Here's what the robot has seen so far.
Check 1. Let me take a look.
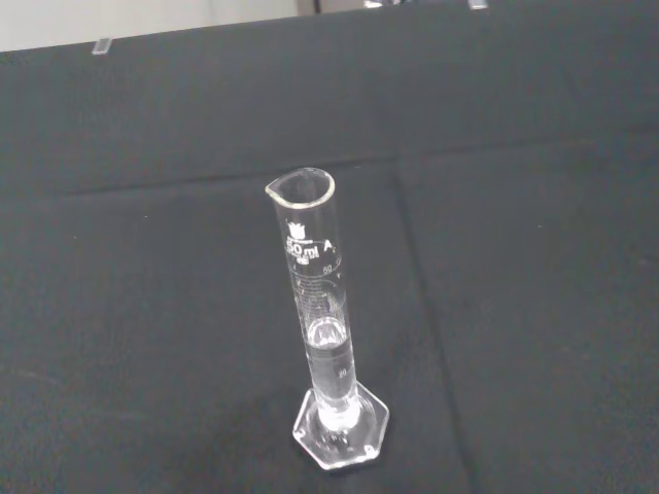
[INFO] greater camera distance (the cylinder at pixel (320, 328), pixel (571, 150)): pixel (571, 150)
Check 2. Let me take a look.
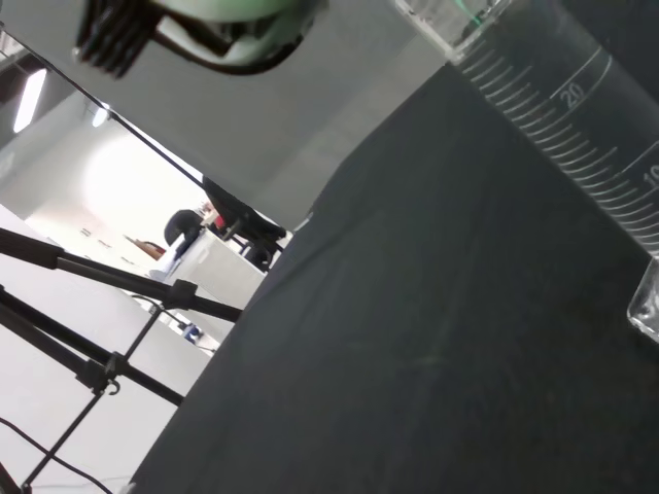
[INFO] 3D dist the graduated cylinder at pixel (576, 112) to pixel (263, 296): 25.1 inches
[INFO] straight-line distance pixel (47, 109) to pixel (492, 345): 344.1 inches
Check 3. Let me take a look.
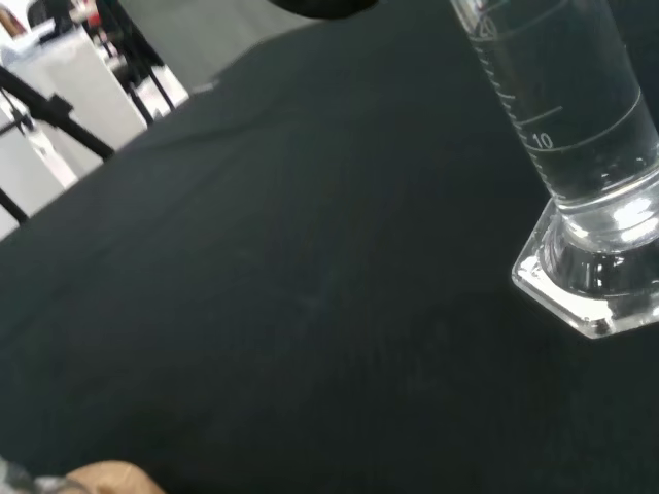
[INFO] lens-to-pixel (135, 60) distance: 140.0 inches
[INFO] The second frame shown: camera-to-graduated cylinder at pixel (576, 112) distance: 5.9 inches
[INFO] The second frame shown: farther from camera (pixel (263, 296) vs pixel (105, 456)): pixel (105, 456)
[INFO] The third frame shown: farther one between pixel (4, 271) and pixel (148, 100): pixel (148, 100)
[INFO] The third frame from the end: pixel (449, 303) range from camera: 18.8 inches
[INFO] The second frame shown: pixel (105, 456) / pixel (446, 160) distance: 61.4 inches
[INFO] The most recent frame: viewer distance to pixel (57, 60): 100.6 inches
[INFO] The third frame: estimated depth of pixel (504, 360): 9.6 inches
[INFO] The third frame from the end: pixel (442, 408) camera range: 16.3 inches
